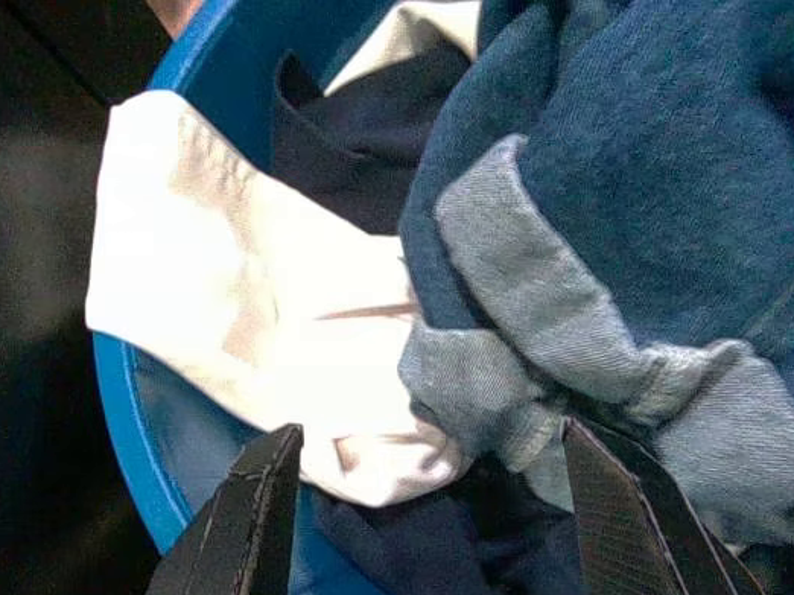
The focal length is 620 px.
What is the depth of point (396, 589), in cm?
19.9
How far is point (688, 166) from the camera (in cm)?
11.9
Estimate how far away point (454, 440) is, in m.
0.203
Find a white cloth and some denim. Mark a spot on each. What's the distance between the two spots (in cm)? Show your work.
White cloth: at (273, 303), depth ≈ 22.9 cm
Denim: at (721, 417), depth ≈ 13.0 cm
Gap in the image plane ≈ 11.2 cm
Depth gap = 22.9 - 13.0 = 9.9 cm
Total distance = √(gap in the image plane² + depth gap²) = √(11.2² + 9.9²) = 14.9 cm
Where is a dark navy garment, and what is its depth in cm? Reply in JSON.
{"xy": [350, 145], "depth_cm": 23.7}
